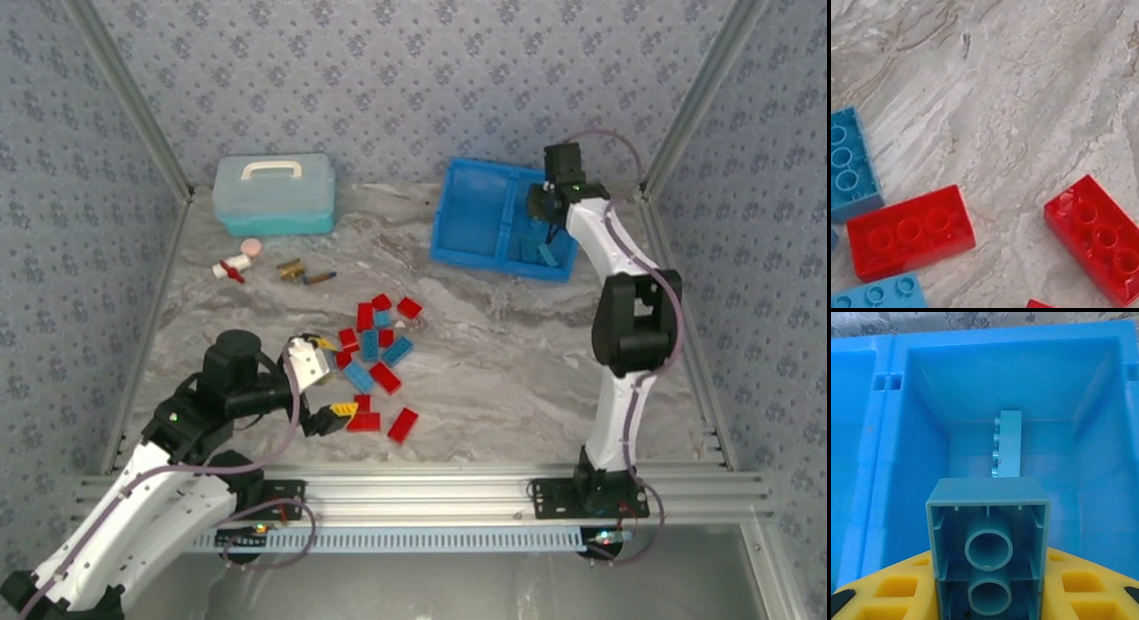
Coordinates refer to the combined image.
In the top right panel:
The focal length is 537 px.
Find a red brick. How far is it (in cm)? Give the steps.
Position in the image: (1108, 240)
Opposite edges: (1079, 262), (1129, 218)
Size in the image = sqrt((1129 - 1079)**2 + (262 - 218)**2) = 67 px
Real size ~ 3.5 cm
Depth = focal length * real size / size in the image = 537 * 3.5 / 67 = 28.1 cm
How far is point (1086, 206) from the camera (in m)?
0.286
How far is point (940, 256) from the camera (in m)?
0.287
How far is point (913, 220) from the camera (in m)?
0.288
